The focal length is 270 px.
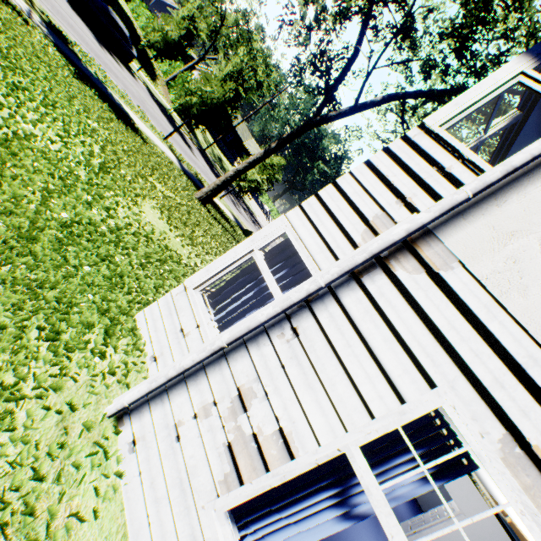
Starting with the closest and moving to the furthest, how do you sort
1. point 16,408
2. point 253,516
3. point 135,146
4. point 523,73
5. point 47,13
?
point 16,408, point 253,516, point 523,73, point 135,146, point 47,13

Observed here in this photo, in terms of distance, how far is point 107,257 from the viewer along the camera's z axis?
13.4 ft

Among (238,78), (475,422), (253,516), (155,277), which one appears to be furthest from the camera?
(238,78)

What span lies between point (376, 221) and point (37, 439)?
3.56m

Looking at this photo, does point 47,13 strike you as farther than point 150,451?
Yes

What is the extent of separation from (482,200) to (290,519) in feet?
9.73

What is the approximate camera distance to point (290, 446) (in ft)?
6.83

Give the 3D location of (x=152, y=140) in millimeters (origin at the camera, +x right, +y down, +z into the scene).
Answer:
(-6675, -7345, 15312)

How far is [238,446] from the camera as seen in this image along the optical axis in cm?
222

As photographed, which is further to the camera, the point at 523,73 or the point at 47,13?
the point at 47,13

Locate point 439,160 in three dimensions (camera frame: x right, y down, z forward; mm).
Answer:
(1830, -1191, 2920)

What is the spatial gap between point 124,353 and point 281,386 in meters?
2.10

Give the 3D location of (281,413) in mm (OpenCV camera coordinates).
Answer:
(92, 1155, 2180)

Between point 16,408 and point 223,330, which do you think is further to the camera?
point 223,330

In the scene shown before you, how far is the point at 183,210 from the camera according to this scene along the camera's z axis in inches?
399

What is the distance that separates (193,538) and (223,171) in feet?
137

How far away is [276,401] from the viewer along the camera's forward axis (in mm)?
2227

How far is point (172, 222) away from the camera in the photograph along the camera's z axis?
317 inches

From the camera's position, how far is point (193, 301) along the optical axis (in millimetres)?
3508

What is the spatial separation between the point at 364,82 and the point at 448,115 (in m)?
11.5

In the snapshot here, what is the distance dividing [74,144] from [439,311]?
7.46 metres

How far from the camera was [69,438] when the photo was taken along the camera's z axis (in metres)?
2.29

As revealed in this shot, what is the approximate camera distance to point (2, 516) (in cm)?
167
